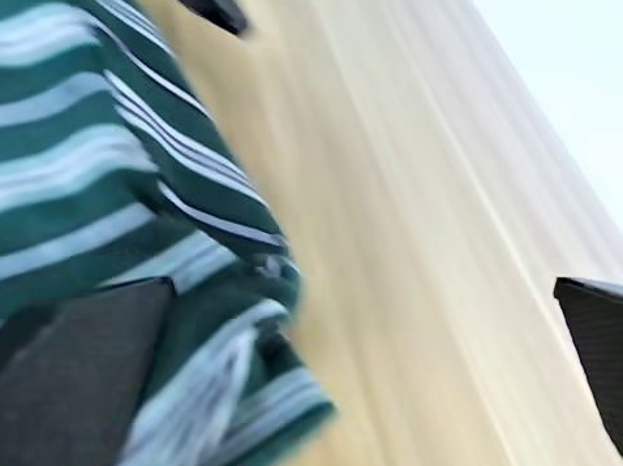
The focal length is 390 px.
measured depth of point <170, 263>: 0.127 m.
Distance (point <99, 340>, the striped cloth seen at <21, 119>): 0.101 m.
Euclidean point <170, 263>–point <73, 284>: 0.027 m.
distance from camera to point <605, 395>: 0.070 m.
